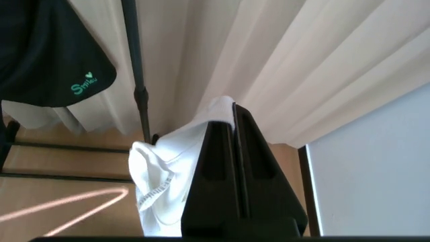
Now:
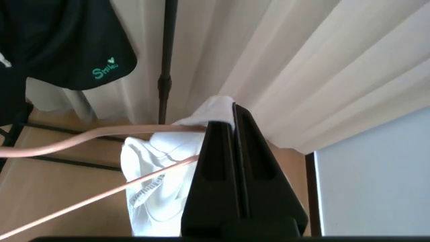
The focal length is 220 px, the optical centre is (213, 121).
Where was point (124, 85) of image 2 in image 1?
[108, 96]
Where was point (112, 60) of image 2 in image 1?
[90, 75]
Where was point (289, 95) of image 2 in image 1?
[273, 93]
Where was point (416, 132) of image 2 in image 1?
[400, 120]
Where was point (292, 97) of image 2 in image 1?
[276, 94]
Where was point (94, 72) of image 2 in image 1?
[73, 88]
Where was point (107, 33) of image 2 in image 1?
[81, 49]
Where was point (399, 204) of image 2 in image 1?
[389, 192]
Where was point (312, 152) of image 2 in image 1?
[304, 146]
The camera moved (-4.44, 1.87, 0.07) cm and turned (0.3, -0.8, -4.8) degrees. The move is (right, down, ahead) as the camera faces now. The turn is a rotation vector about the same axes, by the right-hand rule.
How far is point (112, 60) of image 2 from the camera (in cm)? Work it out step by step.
In image 1: (90, 75)
Lens distortion: small
With the camera's turn undone = (90, 75) rotated by (-0.3, 0.8, 4.8) degrees = (98, 67)
Parallax in x = 98 − 112 = -14 px
Pixels from centre = 98 − 213 = -115 px
Depth = (focal length × move right − pixels from centre × move ahead) / parallax = (220 × (-4.44) − (-115) × 0.07) / (-14) = (-976.8 − (-8.05)) / (-14) = -968.75 / (-14) = 69.2 cm
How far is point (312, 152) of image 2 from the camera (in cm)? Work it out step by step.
In image 1: (304, 146)
Lens distortion: small
With the camera's turn undone = (304, 146) rotated by (-0.3, 0.8, 4.8) degrees = (305, 155)
Parallax in x = 305 − 312 = -7 px, too small to triangulate
Depth by eye ≈ 146.4 cm
